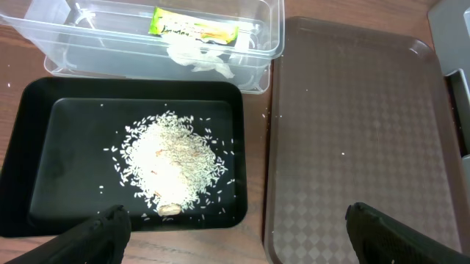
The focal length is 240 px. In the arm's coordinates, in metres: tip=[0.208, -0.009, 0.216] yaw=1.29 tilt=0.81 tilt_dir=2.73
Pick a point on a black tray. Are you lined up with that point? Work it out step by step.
Black tray: pixel (57, 164)
Where the gripper would land if lowered straight down: (211, 216)
Offset right in the picture ≈ -0.199 m
Offset up in the picture ≈ 0.059 m
Picture right, in the arm's axes = (cos(yaw), sin(yaw)) = (cos(1.29), sin(1.29)) = (0.277, 0.961)
Picture up, in the arm's axes = (-sin(yaw), cos(yaw)) = (-0.961, 0.277)
Move = offset right * picture right + offset up * picture up = -0.199 * (0.277, 0.961) + 0.059 * (-0.961, 0.277) = (-0.112, -0.175) m
Target = tip + move = (0.208, -0.009) + (-0.112, -0.175) = (0.096, -0.184) m
Distance to move = sqrt((-0.112)^2 + (-0.175)^2) = 0.208 m
Lined up (within 0.02 m)? 0.208 >= 0.02, so no
